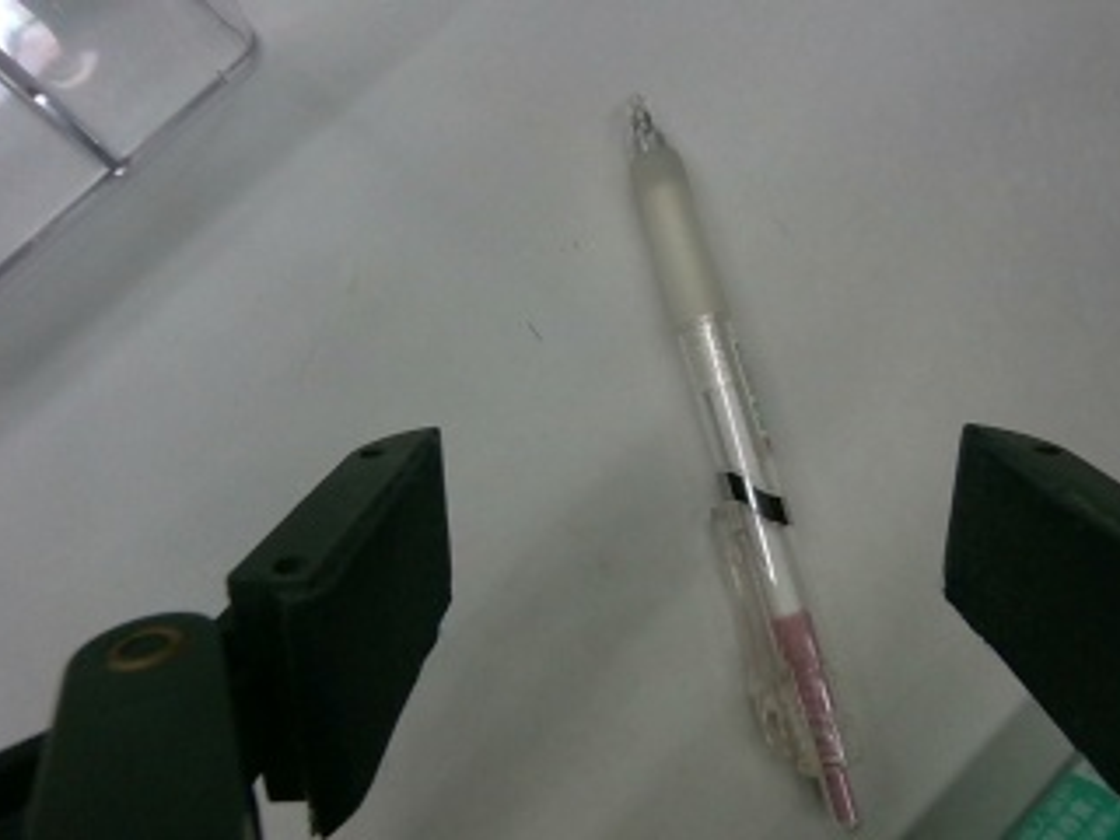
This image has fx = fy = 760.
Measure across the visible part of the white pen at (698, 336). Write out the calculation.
True size ≈ 14.5 cm
Opposite edges: (637, 99), (813, 776)
Size in pixels = √((813 - 637)² + (776 - 99)²) = 700 px
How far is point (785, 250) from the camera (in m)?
0.164
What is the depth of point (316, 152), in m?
0.165
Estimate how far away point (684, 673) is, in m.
0.142
